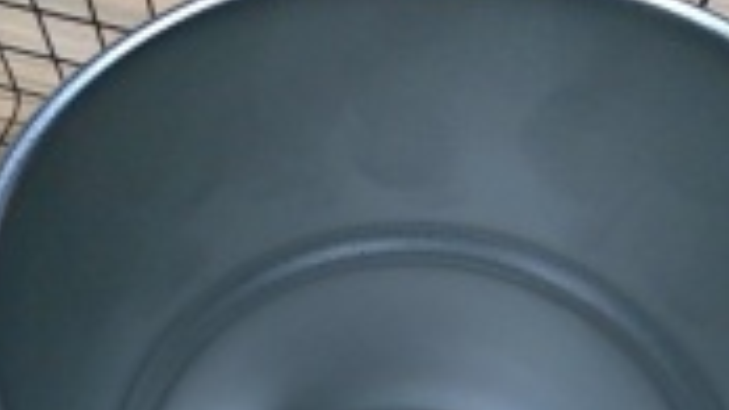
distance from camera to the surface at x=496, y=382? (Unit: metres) 0.122 m
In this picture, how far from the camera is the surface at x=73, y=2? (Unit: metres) 0.231 m
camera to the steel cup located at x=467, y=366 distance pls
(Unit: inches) 4.8 in
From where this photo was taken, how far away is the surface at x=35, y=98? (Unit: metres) 0.211 m
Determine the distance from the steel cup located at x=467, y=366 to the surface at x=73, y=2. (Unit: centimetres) 15.6 cm
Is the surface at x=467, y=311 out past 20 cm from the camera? no
